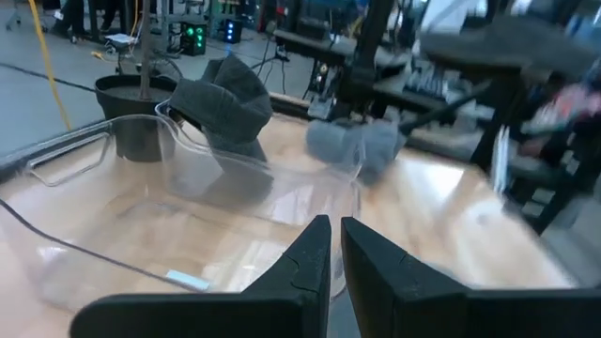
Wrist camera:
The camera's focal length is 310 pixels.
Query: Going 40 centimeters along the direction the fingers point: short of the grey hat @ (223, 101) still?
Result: nope
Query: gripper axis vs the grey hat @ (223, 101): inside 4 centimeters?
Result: nope
